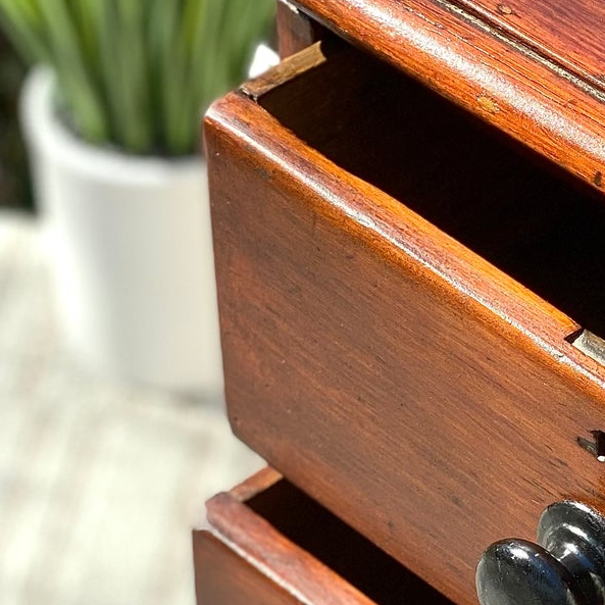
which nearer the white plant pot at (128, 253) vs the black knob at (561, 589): The black knob
